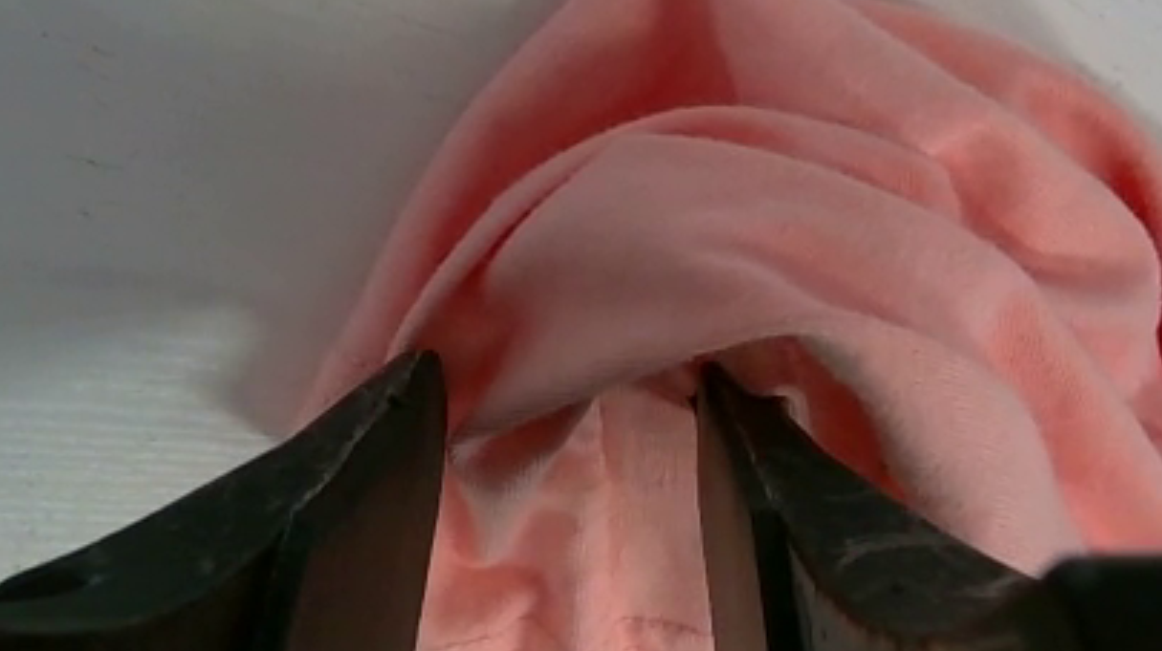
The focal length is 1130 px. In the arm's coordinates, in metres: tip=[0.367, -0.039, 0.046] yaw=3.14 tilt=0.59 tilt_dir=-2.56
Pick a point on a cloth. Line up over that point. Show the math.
Cloth: pixel (842, 196)
Where the gripper would land: (566, 384)
Offset right in the image ≈ 0.031 m
Offset up in the image ≈ 0.027 m
Image right, in the arm's axes = (cos(yaw), sin(yaw)) = (cos(3.14), sin(3.14)) = (-1.000, 0.002)
Image up, in the arm's axes = (-sin(yaw), cos(yaw)) = (-0.002, -1.000)
Move = offset right * image right + offset up * image up = 0.031 * (-1.000, 0.002) + 0.027 * (-0.002, -1.000) = (-0.031, -0.027) m
Goal = tip + move = (0.367, -0.039) + (-0.031, -0.027) = (0.336, -0.066) m
Distance to move = sqrt((-0.031)^2 + (-0.027)^2) = 0.041 m
Lined up before the move (within 0.02 m)? 0.041 >= 0.02, so no
